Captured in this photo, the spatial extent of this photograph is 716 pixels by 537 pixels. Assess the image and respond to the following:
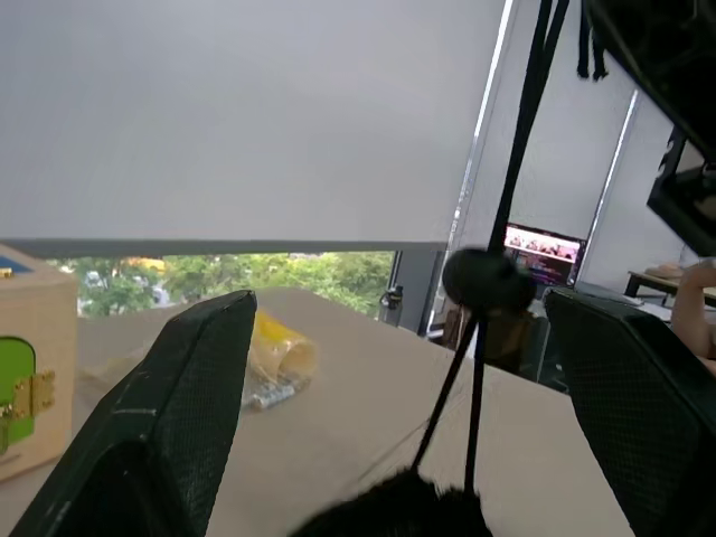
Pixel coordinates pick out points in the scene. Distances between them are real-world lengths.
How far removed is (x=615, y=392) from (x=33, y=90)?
58.0 centimetres

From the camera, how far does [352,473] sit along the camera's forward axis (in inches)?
13.05

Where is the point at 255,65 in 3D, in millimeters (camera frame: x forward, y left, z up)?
(654, 153, 306)

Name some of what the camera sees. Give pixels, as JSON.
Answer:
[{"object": "toggle", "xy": [487, 280]}]

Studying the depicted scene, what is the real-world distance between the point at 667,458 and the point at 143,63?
62.4cm

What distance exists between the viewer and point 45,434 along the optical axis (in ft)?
0.855

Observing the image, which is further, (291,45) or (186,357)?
(291,45)

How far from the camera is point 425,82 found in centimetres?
101.3

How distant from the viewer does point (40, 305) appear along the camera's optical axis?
0.244 m

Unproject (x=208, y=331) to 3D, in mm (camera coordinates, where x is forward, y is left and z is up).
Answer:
(74, 25, -11)

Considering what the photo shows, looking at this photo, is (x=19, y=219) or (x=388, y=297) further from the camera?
(x=388, y=297)

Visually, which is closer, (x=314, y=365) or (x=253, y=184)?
(x=314, y=365)

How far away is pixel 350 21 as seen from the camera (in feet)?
2.568

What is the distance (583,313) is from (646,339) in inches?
0.65

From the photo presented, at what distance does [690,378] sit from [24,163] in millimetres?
586

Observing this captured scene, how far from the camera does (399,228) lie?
111.2cm

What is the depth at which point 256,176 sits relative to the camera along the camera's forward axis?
0.724 metres

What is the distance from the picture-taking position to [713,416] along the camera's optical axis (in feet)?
0.188
